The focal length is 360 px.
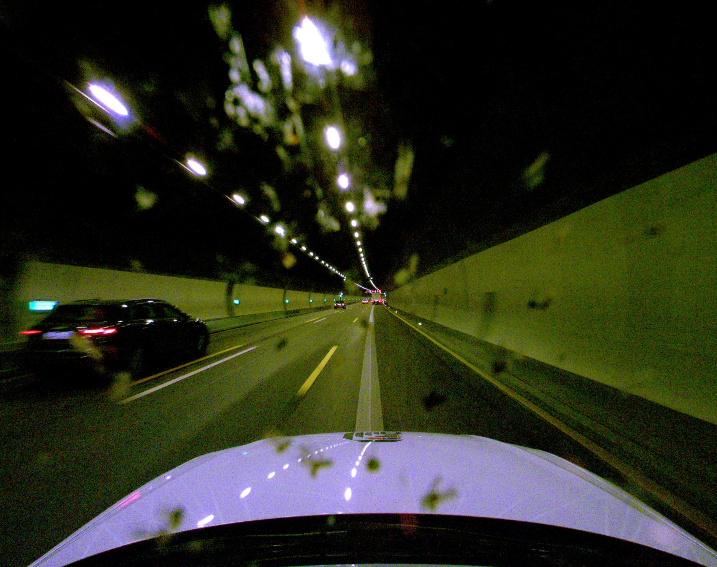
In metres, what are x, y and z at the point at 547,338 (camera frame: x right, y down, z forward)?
(4.14, 1.18, 7.70)

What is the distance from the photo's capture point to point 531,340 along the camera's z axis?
838 centimetres

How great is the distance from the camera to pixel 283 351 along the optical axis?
10.5 metres

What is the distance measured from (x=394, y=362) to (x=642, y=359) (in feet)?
15.8

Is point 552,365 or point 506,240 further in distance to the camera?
point 506,240

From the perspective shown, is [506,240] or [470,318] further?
[470,318]

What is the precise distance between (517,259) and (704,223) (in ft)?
17.6

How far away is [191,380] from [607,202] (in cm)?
792

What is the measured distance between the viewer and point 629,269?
17.8 feet

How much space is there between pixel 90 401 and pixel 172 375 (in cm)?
186

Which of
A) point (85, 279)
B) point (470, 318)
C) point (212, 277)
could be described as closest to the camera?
point (470, 318)

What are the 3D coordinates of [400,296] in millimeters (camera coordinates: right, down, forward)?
(6027, 1926, 50468)

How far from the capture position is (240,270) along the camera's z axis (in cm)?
3301

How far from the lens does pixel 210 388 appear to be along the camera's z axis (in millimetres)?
6126

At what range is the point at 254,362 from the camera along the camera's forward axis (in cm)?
869

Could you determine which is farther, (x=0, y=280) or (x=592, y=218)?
(x=0, y=280)

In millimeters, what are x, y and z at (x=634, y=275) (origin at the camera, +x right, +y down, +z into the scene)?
(4215, -113, 5354)

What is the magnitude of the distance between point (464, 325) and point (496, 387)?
8789 mm

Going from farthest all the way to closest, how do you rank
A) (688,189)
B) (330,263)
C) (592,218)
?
(330,263), (592,218), (688,189)

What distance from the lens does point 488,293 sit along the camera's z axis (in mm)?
12043

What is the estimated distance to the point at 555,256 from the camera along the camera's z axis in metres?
7.63

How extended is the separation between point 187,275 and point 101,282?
7428 millimetres

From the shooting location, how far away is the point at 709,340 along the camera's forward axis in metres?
4.04
